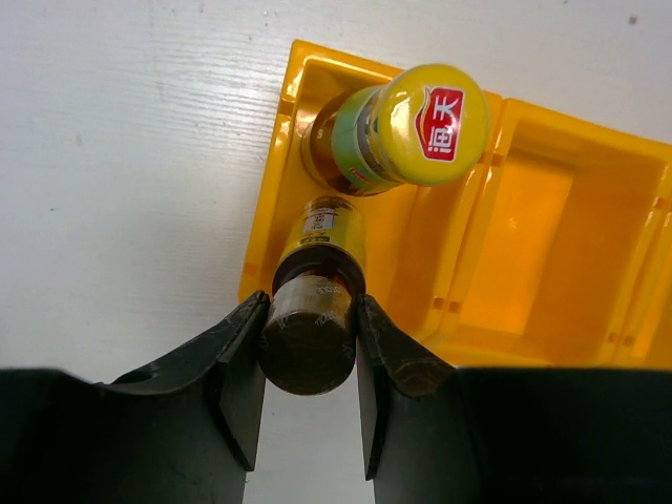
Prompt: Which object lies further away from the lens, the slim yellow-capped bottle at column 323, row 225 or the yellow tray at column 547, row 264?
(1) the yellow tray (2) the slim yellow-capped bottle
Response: (1) the yellow tray

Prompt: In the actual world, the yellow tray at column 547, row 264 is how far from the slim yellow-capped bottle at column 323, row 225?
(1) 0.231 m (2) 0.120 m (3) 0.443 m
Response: (1) 0.231 m

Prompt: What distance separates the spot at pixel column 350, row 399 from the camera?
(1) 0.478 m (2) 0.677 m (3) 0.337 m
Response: (3) 0.337 m

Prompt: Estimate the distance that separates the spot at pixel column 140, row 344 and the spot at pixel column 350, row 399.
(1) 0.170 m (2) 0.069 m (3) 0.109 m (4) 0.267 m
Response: (1) 0.170 m

